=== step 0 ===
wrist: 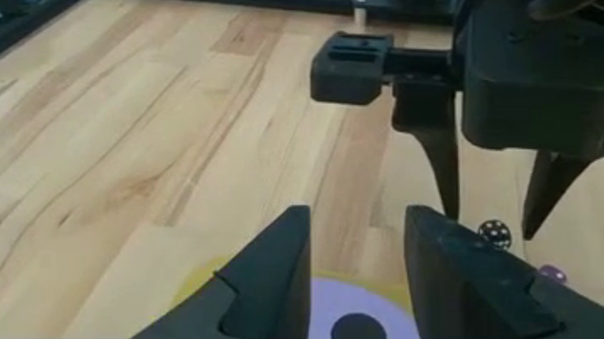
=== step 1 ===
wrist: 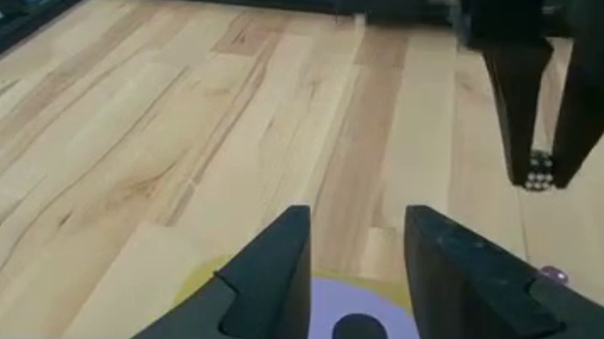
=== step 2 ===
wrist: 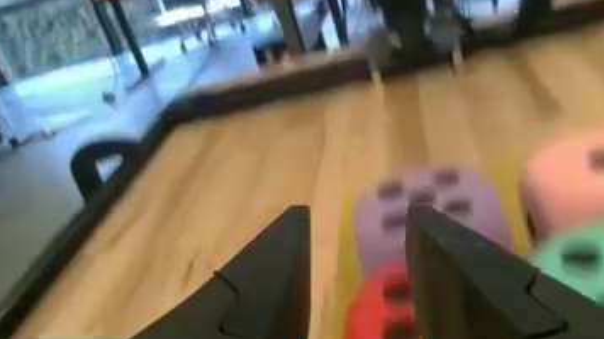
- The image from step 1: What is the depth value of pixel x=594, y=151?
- about 37.8 cm
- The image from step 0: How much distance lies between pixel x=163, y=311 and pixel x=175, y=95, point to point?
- about 20.6 cm
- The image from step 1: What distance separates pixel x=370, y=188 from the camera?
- about 35.0 cm
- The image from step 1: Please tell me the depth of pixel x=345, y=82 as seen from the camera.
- about 45.3 cm
